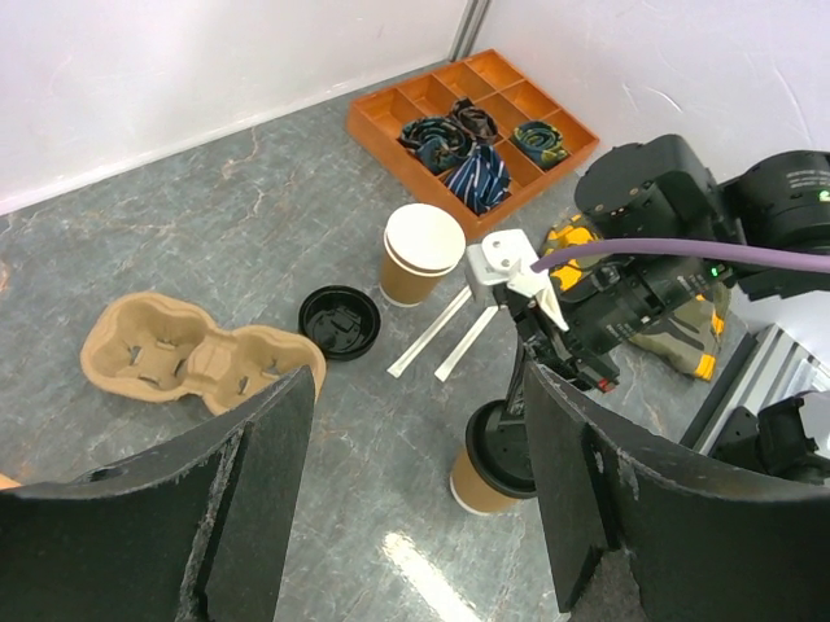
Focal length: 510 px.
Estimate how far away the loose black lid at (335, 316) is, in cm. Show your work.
Physical span ≈ 8.9 cm
Opposite edges: (312, 293), (368, 349)
Span in the image = √((368 − 312)² + (349 − 293)²) = 79 px
Depth = focal length × physical span ÷ span in the image = 510 × 8.9 ÷ 79 = 57.5 cm
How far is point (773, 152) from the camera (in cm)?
71.1
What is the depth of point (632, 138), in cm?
83.2
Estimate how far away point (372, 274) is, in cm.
64.1
